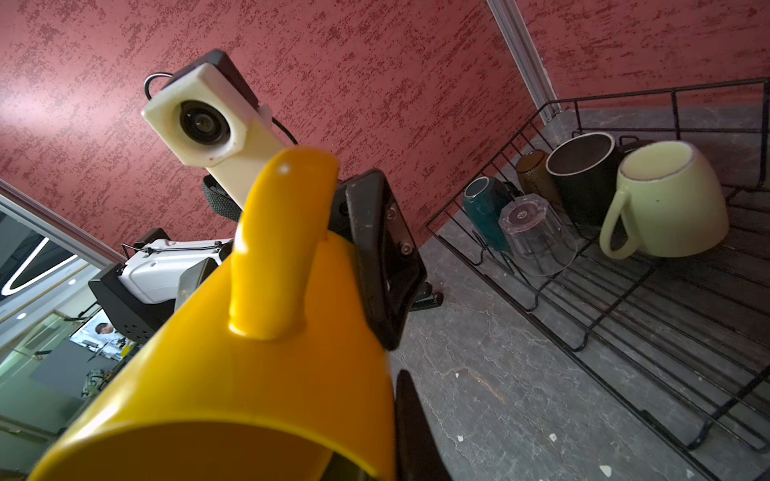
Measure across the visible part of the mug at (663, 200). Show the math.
Actual size ≈ 12.2 cm
Edge pixels: (661, 141), (665, 257)
Apparent size = √((665 − 661)² + (257 − 141)²) = 116 px
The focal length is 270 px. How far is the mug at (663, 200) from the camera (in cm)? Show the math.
Depth = focal length × actual size ÷ apparent size = 270 × 12.2 ÷ 116 = 28.4 cm
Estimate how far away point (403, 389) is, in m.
0.083
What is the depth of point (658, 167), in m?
0.276
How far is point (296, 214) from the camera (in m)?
0.060
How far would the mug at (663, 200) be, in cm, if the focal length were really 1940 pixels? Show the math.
Depth = focal length × actual size ÷ apparent size = 1940 × 12.2 ÷ 116 = 204.0 cm
